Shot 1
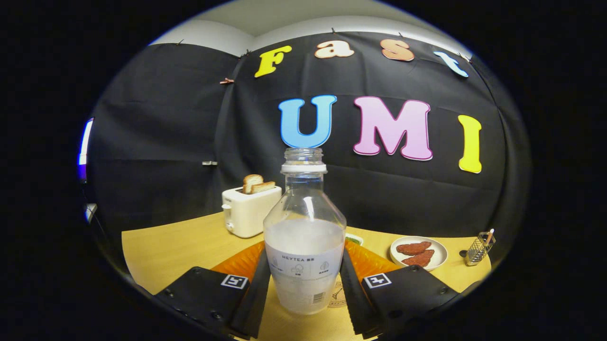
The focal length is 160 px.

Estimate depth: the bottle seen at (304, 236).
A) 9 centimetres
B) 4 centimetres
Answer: A
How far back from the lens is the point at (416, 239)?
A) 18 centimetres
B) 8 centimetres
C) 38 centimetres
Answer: C
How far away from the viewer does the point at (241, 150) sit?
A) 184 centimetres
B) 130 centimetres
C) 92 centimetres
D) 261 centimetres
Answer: C
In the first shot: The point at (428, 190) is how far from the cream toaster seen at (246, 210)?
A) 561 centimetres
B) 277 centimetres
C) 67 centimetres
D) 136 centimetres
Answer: C
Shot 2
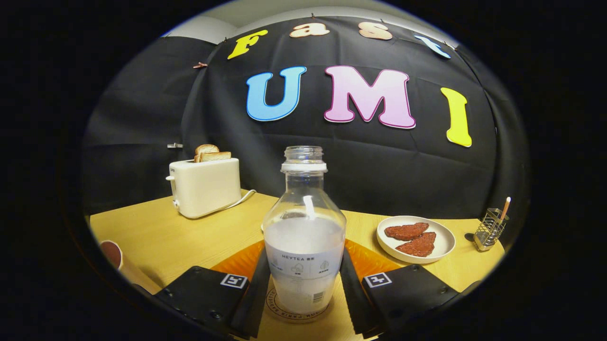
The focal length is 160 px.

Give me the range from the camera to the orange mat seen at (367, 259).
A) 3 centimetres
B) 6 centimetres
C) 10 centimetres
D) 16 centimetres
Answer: C
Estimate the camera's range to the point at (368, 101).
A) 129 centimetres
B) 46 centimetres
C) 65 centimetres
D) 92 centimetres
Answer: B
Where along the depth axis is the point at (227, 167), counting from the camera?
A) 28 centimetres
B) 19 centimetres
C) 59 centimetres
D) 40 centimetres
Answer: D
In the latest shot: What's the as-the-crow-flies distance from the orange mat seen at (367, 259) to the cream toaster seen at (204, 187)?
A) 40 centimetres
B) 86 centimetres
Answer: A
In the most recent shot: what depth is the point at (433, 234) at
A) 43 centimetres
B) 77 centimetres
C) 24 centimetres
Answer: C
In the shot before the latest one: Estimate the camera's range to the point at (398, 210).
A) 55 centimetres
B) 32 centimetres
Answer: A
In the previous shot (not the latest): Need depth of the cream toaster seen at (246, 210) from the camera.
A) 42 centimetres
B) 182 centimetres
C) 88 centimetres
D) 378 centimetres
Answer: A
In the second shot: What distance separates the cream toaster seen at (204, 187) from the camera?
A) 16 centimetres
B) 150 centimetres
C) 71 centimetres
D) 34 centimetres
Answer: D
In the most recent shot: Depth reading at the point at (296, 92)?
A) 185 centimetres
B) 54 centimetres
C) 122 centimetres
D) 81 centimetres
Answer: B
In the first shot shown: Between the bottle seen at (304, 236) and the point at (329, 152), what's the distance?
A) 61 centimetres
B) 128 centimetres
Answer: A
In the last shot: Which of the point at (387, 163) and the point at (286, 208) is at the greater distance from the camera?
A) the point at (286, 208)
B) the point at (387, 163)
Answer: B
